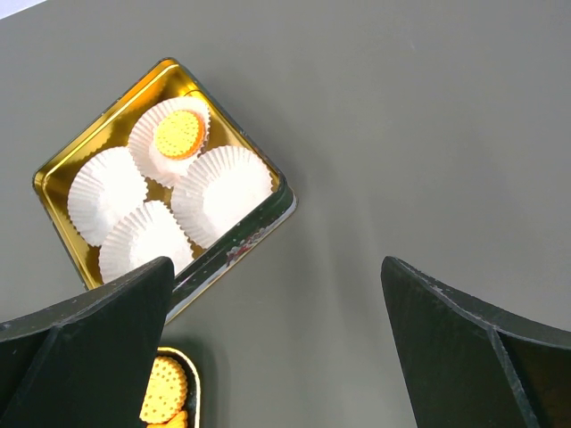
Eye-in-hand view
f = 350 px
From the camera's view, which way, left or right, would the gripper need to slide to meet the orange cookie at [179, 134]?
Left.
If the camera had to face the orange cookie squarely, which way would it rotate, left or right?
Left.
